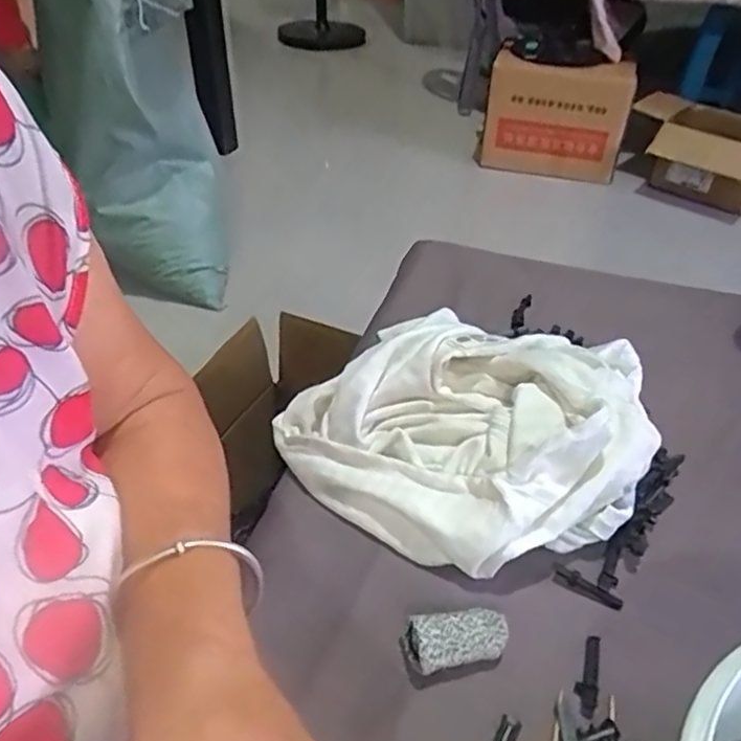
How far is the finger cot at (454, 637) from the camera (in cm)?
30.6
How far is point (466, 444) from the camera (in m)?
0.352
